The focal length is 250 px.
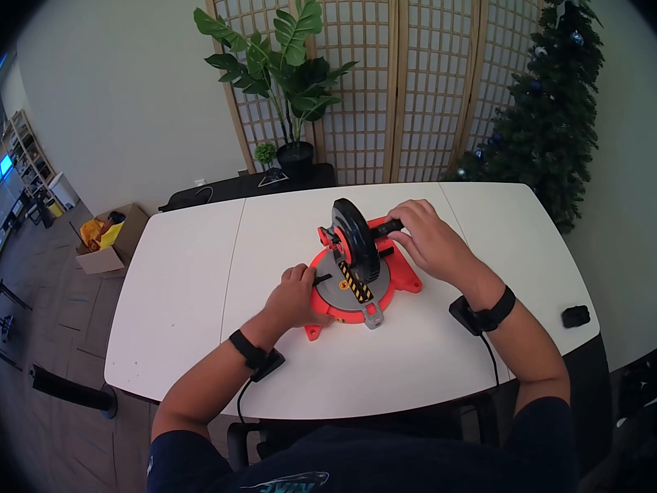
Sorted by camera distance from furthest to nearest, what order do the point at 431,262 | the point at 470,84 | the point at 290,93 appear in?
the point at 470,84
the point at 290,93
the point at 431,262

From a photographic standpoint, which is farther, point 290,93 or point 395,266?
point 290,93

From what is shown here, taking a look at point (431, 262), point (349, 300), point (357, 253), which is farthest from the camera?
point (349, 300)

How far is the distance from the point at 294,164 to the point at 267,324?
38.36 inches

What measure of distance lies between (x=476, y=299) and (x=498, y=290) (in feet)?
0.118

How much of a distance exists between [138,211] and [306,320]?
5.417ft

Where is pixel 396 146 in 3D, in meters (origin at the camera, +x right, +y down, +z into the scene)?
(0.361, -0.543, 1.252)

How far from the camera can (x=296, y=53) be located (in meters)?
0.725

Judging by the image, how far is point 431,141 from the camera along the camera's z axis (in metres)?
1.227

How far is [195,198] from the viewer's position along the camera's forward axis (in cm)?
124.5

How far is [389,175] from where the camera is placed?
4.576ft

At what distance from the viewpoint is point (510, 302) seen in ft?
0.897

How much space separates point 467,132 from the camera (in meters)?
1.171

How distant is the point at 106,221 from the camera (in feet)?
4.703

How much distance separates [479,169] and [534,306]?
804 millimetres

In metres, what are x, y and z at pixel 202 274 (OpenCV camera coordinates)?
(-0.456, 0.098, 0.827)

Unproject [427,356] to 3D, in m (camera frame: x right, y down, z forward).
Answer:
(0.193, 0.216, 0.435)

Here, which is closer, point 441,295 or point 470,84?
point 441,295

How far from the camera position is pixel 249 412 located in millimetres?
401

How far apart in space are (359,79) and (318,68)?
0.639 feet

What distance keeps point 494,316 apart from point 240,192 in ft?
3.957

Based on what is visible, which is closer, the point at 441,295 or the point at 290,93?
the point at 441,295

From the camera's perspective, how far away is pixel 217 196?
1.249m
